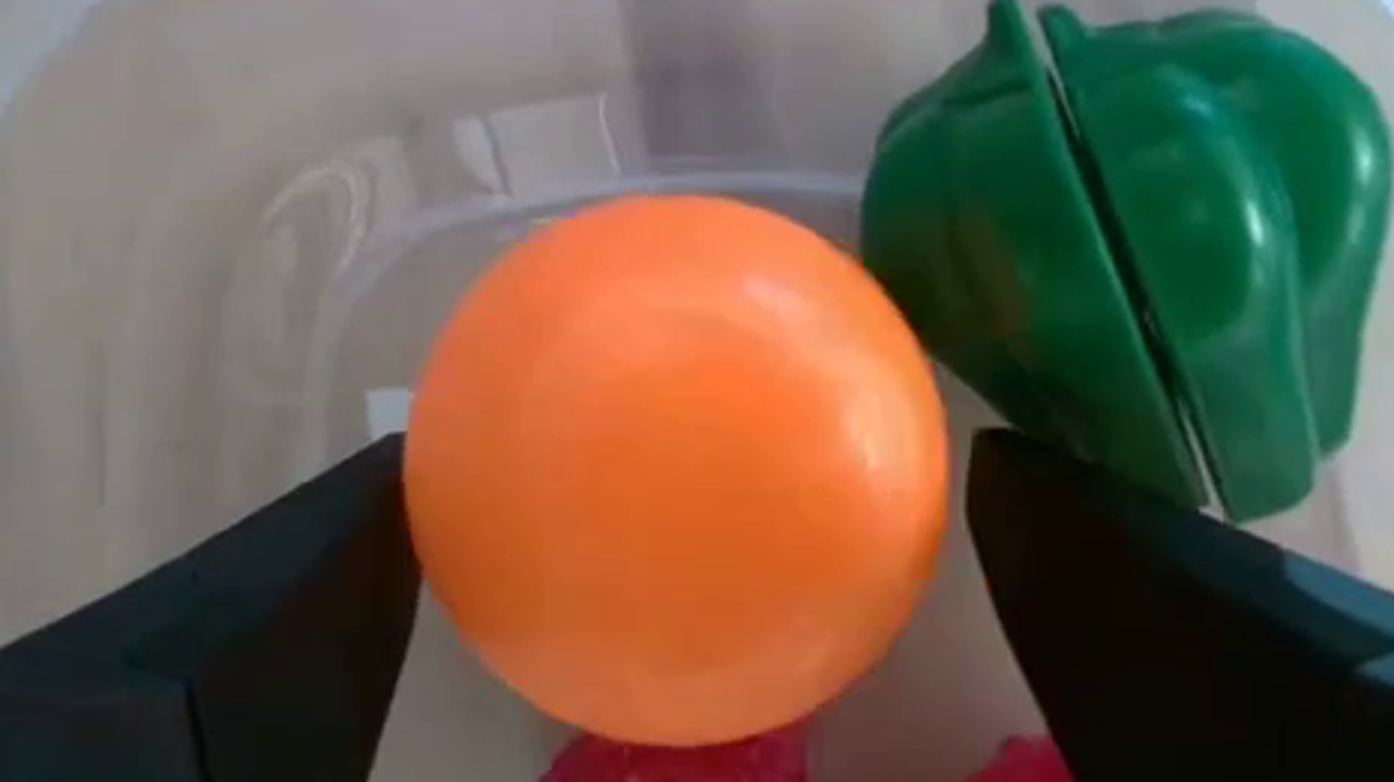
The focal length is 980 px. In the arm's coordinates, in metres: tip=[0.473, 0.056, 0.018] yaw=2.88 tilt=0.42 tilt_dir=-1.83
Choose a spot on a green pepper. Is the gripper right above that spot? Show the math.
Green pepper: pixel (1170, 256)
Going straight down, the gripper lands at: (707, 476)
Offset right in the picture ≈ 0.037 m
Offset up in the picture ≈ 0.021 m
Picture right, in the arm's axes = (cos(yaw), sin(yaw)) = (cos(2.88), sin(2.88)) = (-0.966, 0.259)
Picture up, in the arm's axes = (-sin(yaw), cos(yaw)) = (-0.259, -0.966)
Move = offset right × picture right + offset up × picture up = 0.037 × (-0.966, 0.259) + 0.021 × (-0.259, -0.966) = (-0.041, -0.011) m
Target = tip + move = (0.473, 0.056) + (-0.041, -0.011) = (0.432, 0.045) m
Length of the move = √((-0.041)² + (-0.011)²) = 0.042 m
Lined up (within 0.02 m)? 0.042 ≥ 0.02, so no
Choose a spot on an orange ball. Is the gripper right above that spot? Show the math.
Orange ball: pixel (673, 468)
Going straight down, the gripper lands at: (707, 476)
Offset right in the picture ≈ -0.005 m
Offset up in the picture ≈ 0.004 m
Picture right, in the arm's axes = (cos(yaw), sin(yaw)) = (cos(2.88), sin(2.88)) = (-0.966, 0.259)
Picture up, in the arm's axes = (-sin(yaw), cos(yaw)) = (-0.259, -0.966)
Move = offset right × picture right + offset up × picture up = -0.005 × (-0.966, 0.259) + 0.004 × (-0.259, -0.966) = (0.004, -0.005) m
Target = tip + move = (0.473, 0.056) + (0.004, -0.005) = (0.477, 0.051) m
Length of the move = √(0.004² + (-0.005)²) = 0.006 m
Lined up (within 0.02 m)? 0.006 < 0.02, so yes
